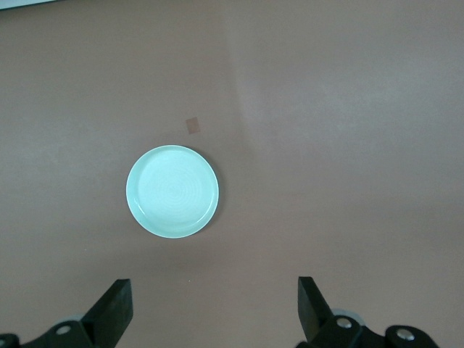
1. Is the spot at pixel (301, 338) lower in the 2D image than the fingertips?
Yes.
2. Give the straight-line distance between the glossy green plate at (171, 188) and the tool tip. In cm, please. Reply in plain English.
The separation between the fingertips and the glossy green plate at (171, 188) measures 42.1 cm.
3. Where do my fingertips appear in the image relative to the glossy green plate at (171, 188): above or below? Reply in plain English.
In the image, the fingertips are below the glossy green plate at (171, 188).
